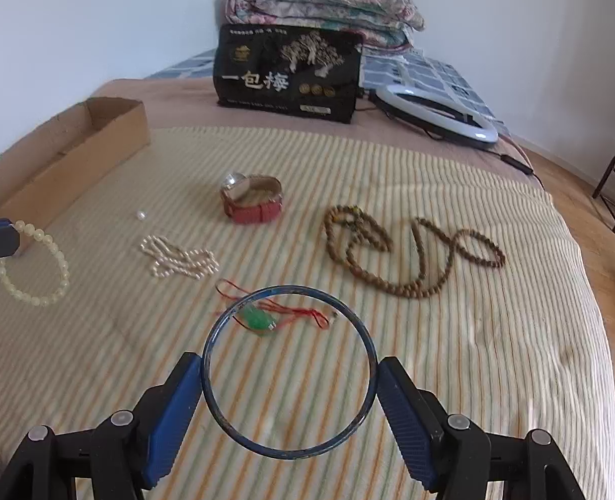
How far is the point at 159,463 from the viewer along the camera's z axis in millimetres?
60

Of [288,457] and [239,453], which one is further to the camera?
[239,453]

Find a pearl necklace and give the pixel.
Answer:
(178, 261)

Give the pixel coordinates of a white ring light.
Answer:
[435, 118]

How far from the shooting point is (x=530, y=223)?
32.4 centimetres

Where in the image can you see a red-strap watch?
(253, 200)

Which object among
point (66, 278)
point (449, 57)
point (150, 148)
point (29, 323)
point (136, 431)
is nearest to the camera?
point (136, 431)

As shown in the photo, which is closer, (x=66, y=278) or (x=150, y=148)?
(x=66, y=278)

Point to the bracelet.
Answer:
[32, 269]

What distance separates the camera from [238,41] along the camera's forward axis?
419mm

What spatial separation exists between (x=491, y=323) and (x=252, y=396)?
205 millimetres

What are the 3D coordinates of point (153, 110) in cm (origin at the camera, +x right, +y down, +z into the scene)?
(-27.9, -26.8, 48.3)

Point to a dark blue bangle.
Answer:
[212, 339]

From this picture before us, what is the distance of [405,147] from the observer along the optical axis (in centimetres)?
42.6

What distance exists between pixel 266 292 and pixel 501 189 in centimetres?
40.5

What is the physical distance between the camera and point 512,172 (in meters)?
0.435

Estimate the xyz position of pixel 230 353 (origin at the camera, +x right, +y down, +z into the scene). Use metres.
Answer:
(-0.052, 0.070, 0.196)

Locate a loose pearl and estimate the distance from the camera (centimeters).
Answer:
(141, 216), 27.4 centimeters

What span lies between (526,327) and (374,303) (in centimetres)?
15.4

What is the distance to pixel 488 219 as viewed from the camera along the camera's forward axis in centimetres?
32.1

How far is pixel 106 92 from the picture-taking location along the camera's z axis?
1.822 ft

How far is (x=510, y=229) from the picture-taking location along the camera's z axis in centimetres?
31.2

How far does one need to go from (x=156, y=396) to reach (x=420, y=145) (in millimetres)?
471
